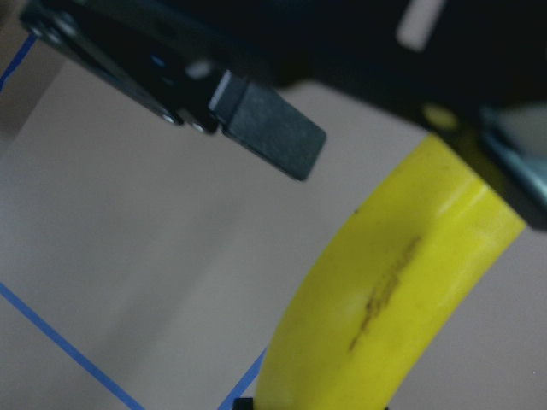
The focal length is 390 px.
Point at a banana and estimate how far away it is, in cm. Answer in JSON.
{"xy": [399, 266], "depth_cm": 10.4}
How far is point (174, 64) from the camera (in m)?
0.11
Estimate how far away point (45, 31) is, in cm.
10.6
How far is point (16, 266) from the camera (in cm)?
42.1
